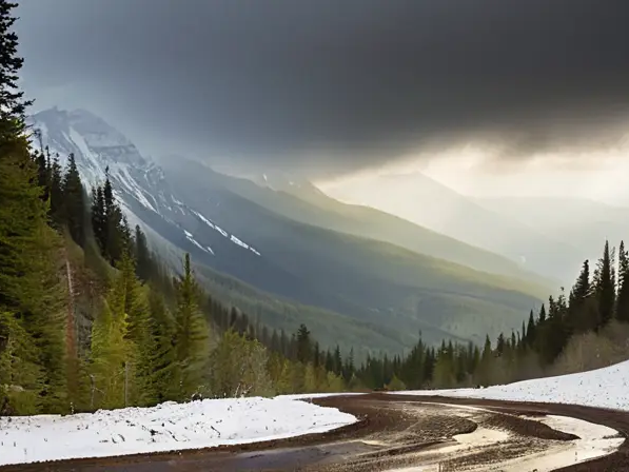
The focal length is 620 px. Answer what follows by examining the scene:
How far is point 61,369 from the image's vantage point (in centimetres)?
3801

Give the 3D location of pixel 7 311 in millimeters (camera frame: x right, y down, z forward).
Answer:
(-14558, 3579, 29995)

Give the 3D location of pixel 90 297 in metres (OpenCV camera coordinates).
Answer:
(-28.39, 7.80, 79.66)

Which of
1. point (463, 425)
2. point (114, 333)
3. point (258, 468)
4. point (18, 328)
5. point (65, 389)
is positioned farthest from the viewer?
point (114, 333)

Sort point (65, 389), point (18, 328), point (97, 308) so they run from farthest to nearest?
point (97, 308) > point (65, 389) > point (18, 328)

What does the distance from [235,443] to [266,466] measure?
451 centimetres

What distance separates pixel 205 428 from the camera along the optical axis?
74.5 feet

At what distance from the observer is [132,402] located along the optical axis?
51.1 metres

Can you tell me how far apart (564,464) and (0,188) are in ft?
81.2

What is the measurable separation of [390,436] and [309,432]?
3116mm

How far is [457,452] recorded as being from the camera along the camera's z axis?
735 inches

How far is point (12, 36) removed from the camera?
28.8m

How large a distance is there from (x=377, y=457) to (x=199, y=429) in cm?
753

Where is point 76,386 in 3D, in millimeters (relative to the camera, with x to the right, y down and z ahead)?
(-17076, 10775, 45187)

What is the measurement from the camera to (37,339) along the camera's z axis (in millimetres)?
34005

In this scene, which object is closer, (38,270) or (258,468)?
(258,468)

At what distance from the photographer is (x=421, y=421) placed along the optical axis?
88.9ft

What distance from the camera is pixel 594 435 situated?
23.0 metres

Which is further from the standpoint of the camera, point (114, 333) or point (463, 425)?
point (114, 333)

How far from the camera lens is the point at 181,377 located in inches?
2234

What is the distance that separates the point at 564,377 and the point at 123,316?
129 ft

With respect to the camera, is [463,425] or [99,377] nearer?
[463,425]

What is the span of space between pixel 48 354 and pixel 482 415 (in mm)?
24347
